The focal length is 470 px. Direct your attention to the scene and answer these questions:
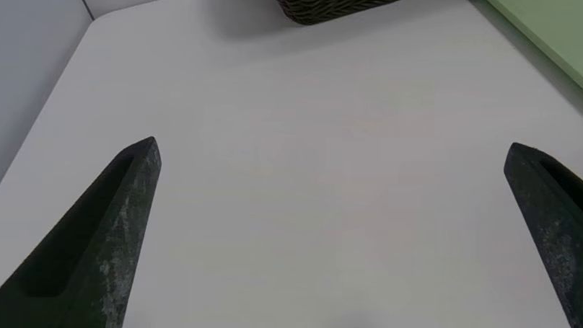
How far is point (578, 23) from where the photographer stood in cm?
35.2

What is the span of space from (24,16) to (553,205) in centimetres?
51.8

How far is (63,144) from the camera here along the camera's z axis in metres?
0.39

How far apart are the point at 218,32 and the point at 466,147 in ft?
1.01

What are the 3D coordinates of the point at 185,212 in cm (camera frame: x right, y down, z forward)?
(-6.8, 3.1, 29.7)

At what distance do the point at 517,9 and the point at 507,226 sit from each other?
235 mm

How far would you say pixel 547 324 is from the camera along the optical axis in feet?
0.64

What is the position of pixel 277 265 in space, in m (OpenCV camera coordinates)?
(-0.007, 0.054, 0.249)

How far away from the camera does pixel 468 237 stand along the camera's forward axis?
23.5 cm

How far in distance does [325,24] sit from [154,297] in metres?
0.31

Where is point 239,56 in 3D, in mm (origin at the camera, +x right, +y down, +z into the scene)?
(-49, -101, 441)

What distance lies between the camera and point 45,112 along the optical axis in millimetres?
444

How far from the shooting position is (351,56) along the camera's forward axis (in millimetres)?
396

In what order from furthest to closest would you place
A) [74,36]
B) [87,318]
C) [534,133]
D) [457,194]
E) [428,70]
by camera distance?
[74,36]
[428,70]
[534,133]
[457,194]
[87,318]

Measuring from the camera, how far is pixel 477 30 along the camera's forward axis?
1.257ft

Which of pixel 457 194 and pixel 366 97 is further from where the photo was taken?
pixel 366 97

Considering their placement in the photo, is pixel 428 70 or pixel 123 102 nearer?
pixel 428 70

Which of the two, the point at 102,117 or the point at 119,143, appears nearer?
the point at 119,143

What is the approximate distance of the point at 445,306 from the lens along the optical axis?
211 mm

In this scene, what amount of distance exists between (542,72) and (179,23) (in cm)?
38.6

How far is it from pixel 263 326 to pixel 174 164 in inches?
6.10

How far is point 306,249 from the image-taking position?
25.3 centimetres

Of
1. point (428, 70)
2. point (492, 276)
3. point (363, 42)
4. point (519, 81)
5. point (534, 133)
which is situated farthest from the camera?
point (363, 42)
